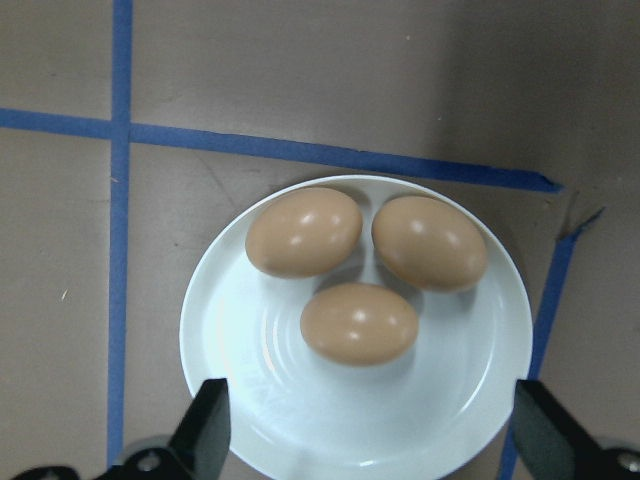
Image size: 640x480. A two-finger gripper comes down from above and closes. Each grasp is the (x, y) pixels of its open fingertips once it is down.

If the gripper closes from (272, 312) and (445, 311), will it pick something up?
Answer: Yes

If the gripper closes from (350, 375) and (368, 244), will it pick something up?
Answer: Yes

